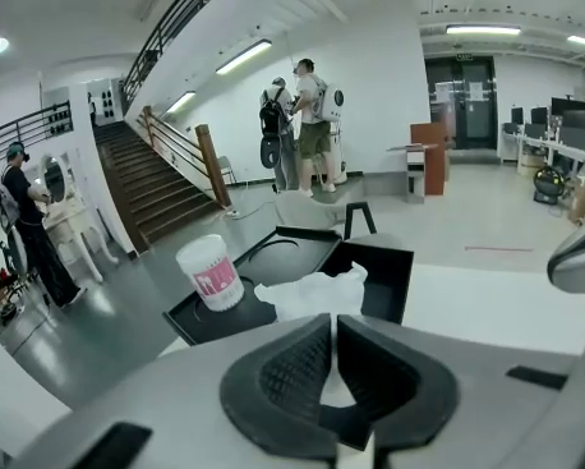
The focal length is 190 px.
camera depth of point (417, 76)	5.8 feet
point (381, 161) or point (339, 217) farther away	Point (381, 161)
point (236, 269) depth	1.0 feet
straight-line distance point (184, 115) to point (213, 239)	20.0 feet
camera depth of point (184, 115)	14.9 feet
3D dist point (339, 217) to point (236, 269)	2.7 feet
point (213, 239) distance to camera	0.7 feet
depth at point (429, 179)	7.2 feet
